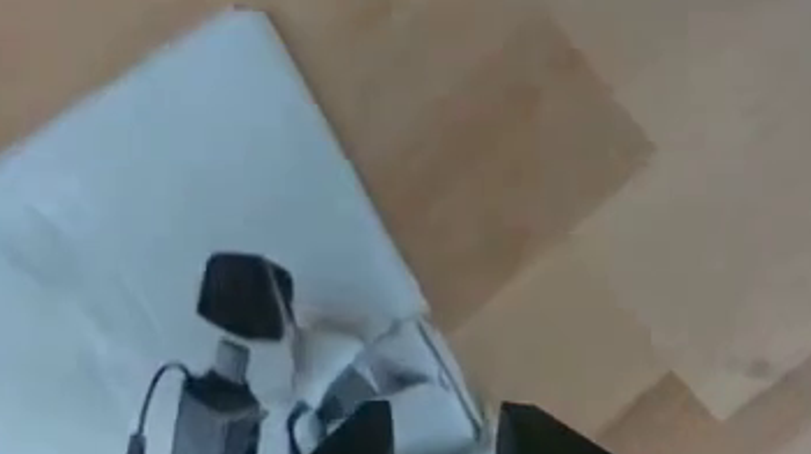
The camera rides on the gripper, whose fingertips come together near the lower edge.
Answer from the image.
Q1. Straight-line distance, gripper fingertips to the white printed packet located at x=151, y=401, in cm?
A1. 4.9

